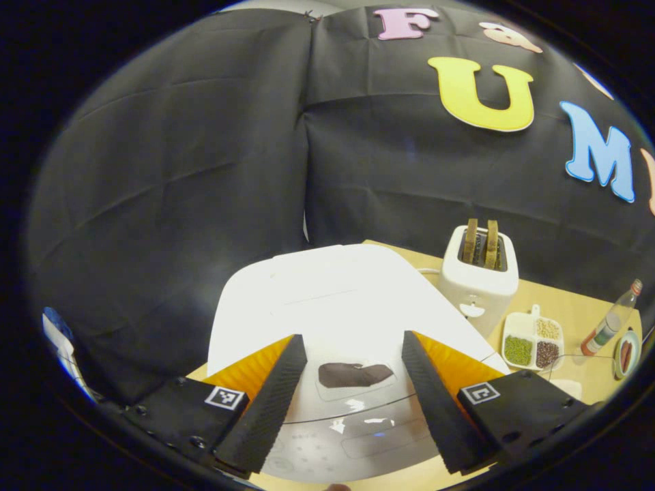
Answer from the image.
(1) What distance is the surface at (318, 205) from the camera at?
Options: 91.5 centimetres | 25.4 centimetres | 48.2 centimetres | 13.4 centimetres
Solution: 91.5 centimetres
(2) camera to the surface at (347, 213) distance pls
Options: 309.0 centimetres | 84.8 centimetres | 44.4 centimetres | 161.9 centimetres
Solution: 84.8 centimetres
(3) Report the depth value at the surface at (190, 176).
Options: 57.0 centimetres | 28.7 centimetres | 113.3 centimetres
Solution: 57.0 centimetres
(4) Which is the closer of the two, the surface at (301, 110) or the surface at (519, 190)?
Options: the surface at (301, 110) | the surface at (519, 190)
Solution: the surface at (519, 190)
